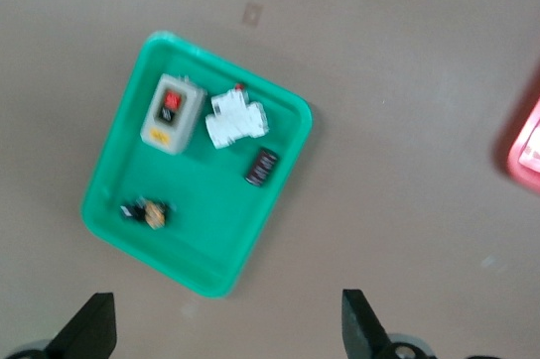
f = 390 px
Query: How do I reposition the tool tip sideways and up or down so it's aimed at the switch box at column 170, row 112? Use mm. It may not be in the frame, in which case answer "N/A".
Result: left 106 / up 85
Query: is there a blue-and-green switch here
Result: No.
Query: Where in the image do you see a white breaker, and how far from the camera (in mm)? It may not be in the frame, in which case answer "N/A".
Result: column 235, row 118, 530 millimetres
